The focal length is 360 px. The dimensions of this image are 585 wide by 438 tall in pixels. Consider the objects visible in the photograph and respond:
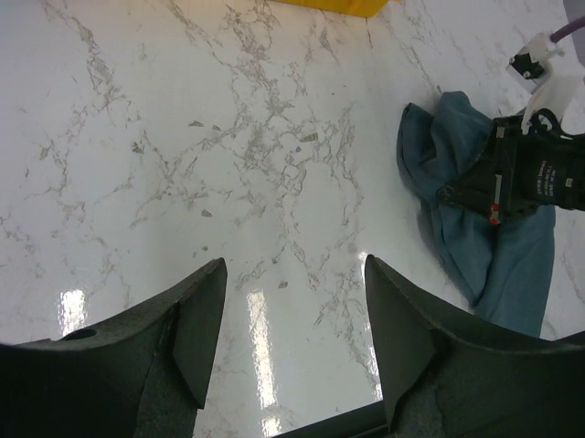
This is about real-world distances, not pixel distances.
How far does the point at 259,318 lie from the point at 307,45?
323 millimetres

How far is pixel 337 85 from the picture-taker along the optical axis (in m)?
0.439

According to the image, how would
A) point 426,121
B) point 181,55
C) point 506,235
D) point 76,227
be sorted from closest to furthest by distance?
point 76,227 → point 181,55 → point 506,235 → point 426,121

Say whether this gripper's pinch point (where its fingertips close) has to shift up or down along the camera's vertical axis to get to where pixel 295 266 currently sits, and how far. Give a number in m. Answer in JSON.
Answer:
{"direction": "down", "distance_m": 0.030}

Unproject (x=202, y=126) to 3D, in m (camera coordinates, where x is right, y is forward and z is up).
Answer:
(-0.096, 0.359, 0.095)

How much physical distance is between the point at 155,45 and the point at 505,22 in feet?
1.963

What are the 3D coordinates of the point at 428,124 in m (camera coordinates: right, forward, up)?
(0.174, 0.474, 0.128)

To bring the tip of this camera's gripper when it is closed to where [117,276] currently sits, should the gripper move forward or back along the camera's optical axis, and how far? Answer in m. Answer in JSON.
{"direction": "forward", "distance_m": 0.155}

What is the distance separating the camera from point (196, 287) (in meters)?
0.106

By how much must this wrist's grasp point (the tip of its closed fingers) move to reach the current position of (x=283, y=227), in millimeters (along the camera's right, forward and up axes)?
(-13, 226, 11)

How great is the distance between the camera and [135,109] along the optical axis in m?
0.335

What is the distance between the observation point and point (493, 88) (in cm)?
57.0

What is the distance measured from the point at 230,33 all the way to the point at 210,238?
0.230m

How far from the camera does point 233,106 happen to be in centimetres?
37.7

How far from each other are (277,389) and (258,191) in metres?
0.197

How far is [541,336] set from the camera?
511mm

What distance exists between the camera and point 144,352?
0.234 ft

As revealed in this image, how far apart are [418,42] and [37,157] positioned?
49.5 cm

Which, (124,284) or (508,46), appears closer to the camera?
(124,284)

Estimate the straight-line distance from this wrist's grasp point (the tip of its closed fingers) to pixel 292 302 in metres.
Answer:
0.225

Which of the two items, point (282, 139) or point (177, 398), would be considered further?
point (282, 139)

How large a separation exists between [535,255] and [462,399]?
1.597 ft

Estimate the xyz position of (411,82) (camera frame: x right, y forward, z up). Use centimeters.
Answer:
(15.9, 49.5, 19.2)

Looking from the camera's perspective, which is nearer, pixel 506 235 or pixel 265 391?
pixel 265 391

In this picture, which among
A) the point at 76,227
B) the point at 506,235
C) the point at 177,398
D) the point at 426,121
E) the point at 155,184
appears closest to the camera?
the point at 177,398

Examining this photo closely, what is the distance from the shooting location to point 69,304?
0.286 meters

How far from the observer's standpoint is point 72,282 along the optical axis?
0.290m
